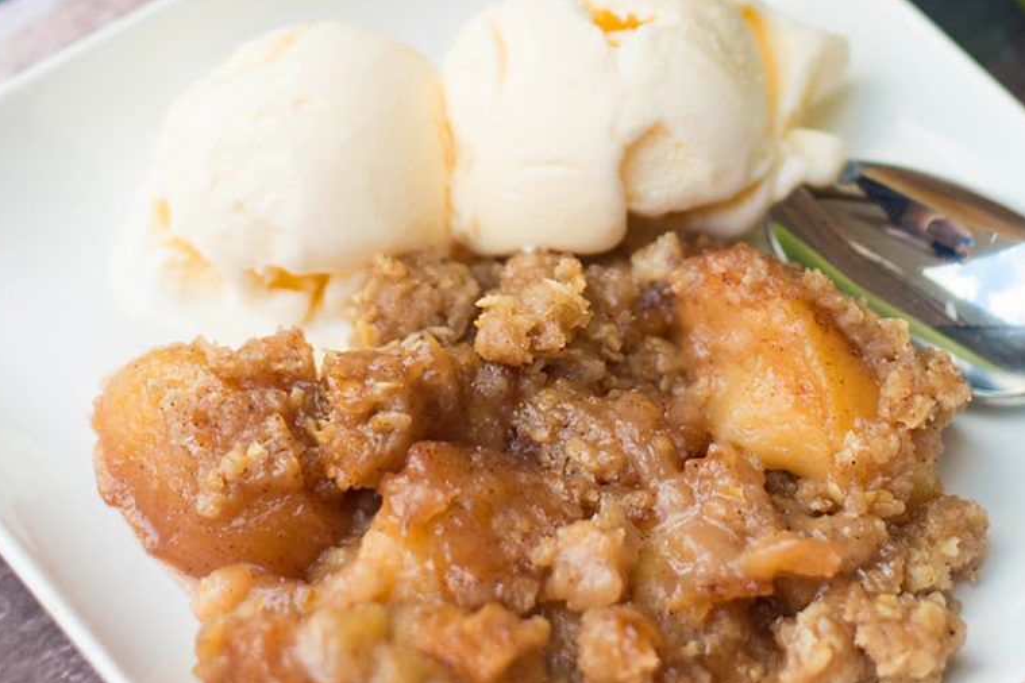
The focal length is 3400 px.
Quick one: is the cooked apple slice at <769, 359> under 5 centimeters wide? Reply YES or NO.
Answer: YES
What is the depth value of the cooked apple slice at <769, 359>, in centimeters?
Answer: That's 56.2 centimeters.
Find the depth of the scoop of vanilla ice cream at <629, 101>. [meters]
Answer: Somewhere near 0.583 meters.
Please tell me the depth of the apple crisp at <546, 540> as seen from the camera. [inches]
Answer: It's roughly 21.3 inches from the lens.
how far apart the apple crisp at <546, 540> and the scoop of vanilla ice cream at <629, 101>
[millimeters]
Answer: They're about 81 millimeters apart.
